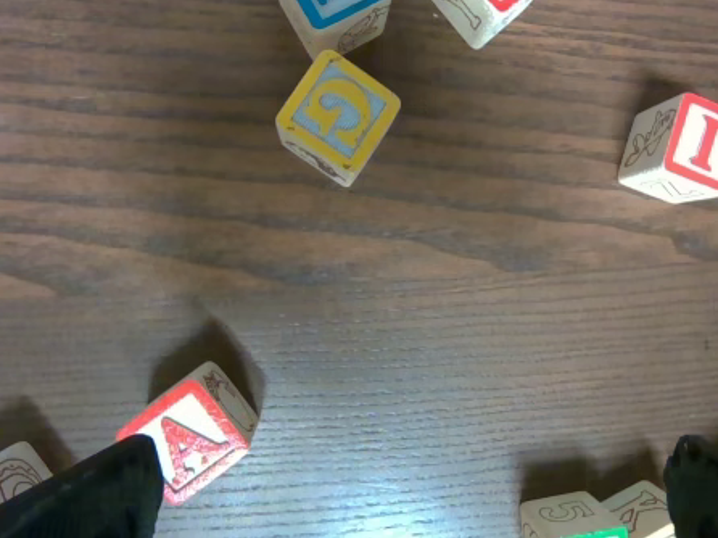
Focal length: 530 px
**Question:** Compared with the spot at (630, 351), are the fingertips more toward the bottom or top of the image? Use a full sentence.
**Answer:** The fingertips are nearer the bottom of the image than the spot at (630, 351).

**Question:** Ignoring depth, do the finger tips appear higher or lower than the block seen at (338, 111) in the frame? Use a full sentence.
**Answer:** In the frame, the finger tips appear lower than the block seen at (338, 111).

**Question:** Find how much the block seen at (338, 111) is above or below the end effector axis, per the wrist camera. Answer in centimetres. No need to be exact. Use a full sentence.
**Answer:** Aligning the fingers with the block seen at (338, 111), as seen in the wrist camera, takes a vertical move of 5cm up.

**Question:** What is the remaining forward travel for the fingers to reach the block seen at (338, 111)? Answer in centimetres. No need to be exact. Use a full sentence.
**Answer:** The fingertips would draw even with the block seen at (338, 111) after a forward move of 10cm.

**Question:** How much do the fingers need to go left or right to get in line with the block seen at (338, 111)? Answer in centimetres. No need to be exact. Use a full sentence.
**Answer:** The horizontal offset in the image from the tool tip to the block seen at (338, 111) is 2cm left.

